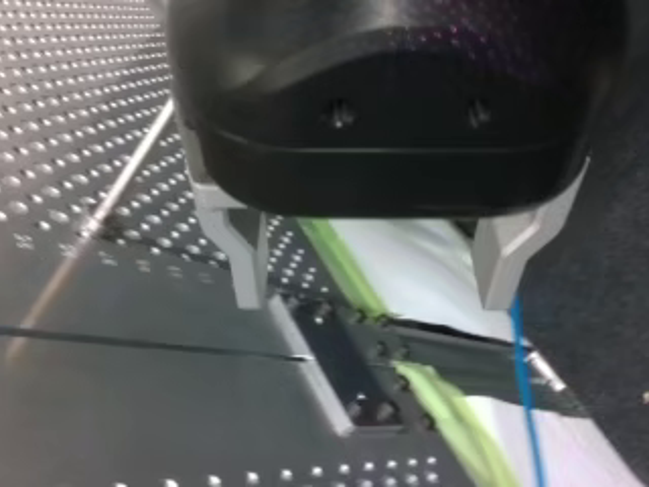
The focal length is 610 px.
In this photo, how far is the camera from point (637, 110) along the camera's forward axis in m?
0.71

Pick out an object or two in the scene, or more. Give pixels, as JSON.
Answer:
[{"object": "blue cable", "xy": [526, 402]}]

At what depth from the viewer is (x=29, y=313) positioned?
0.799 ft

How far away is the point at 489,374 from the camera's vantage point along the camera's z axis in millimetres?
544

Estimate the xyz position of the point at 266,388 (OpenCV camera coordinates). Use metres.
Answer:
(-0.029, 0.072, 0.305)

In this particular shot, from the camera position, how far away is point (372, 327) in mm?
441

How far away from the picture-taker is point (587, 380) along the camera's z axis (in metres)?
0.66

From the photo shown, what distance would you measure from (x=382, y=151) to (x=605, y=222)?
68.1 cm

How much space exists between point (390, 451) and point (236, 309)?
0.12m

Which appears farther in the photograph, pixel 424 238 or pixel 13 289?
pixel 424 238

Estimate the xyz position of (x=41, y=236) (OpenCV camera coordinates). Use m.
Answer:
(-0.129, -0.003, 0.284)

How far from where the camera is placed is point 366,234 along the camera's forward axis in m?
0.60

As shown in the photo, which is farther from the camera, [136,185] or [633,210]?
[633,210]

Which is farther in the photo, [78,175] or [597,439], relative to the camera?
[597,439]

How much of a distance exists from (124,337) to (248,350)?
0.237 ft

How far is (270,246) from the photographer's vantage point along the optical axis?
43.3 cm

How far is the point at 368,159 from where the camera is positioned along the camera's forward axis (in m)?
0.09

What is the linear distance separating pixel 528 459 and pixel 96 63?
1.430 ft
